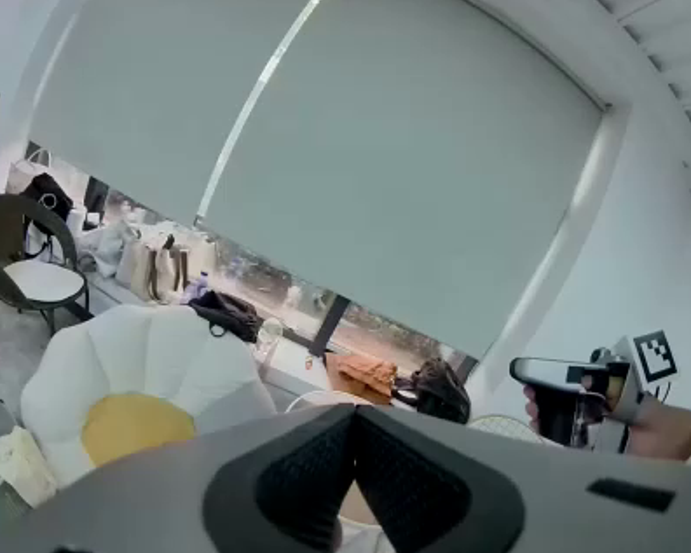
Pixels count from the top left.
Estimate the distance from the camera to point (182, 273). Give it in mm. Leave out the unit.
Answer:
1268
I'd like the distance from the camera to point (225, 304). Give it in mm. Leave out the unit.
Answer:
1140
Give me the range from the camera to point (447, 51). Give it in mm. Leave out the unit.
Answer:
1070
Camera distance of point (529, 171)? Give it in mm. Leave out the unit.
Answer:
1201
Can you tell if point (402, 170) is more than 540 mm away from the camera? (Y/N)
Answer:
Y.
Measure point (402, 170) to point (332, 393), straight line. Give it in mm. Leave out the unit.
Answer:
1090
